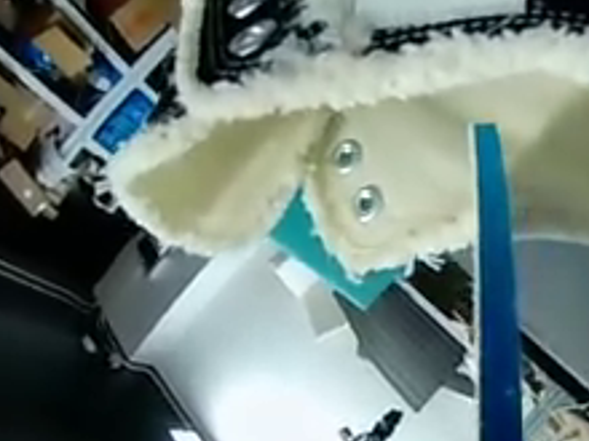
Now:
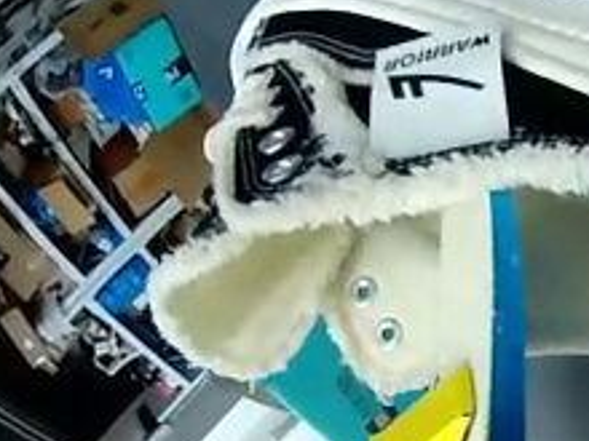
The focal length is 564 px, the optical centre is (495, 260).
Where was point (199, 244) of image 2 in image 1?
[157, 130]
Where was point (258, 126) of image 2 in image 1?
out of view
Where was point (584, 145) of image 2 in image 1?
out of view
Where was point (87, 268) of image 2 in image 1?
[85, 109]
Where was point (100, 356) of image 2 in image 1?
[99, 195]
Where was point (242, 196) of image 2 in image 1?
[204, 74]
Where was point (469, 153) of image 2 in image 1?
[475, 30]
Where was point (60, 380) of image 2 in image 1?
[60, 224]
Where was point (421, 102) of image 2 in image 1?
out of view
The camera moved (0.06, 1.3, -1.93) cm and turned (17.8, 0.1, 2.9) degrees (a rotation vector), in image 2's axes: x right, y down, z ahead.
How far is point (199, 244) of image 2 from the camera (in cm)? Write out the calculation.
Same point in image 1: (157, 130)
Lens distortion: too large to triangulate
Depth by eye ≈ 13.1 cm
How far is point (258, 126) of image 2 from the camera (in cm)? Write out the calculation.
Same point in image 1: out of view, so can't triangulate
Depth by eye ≈ 15.8 cm
